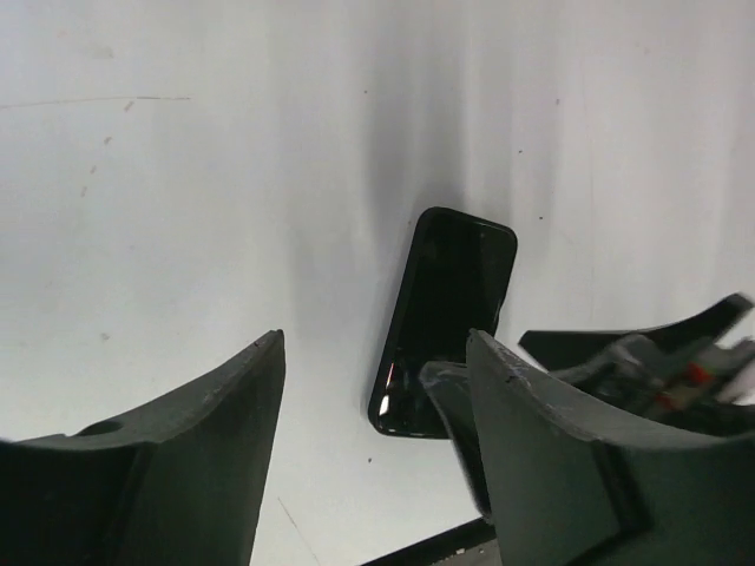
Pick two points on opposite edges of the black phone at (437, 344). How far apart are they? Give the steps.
Real size ≈ 14.8 cm
Endpoints: (414, 435), (472, 216)
Size in pixels = √((472 − 414)² + (435 − 216)²) = 227 px
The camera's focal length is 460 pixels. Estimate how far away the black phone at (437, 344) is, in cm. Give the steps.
Depth = focal length × real size ÷ size in pixels = 460 × 14.8 ÷ 227 = 30.0 cm
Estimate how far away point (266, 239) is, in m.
0.26
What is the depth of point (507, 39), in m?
0.29
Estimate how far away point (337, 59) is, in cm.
25.5
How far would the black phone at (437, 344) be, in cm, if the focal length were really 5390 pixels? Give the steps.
Depth = focal length × real size ÷ size in pixels = 5390 × 14.8 ÷ 227 = 351.4 cm
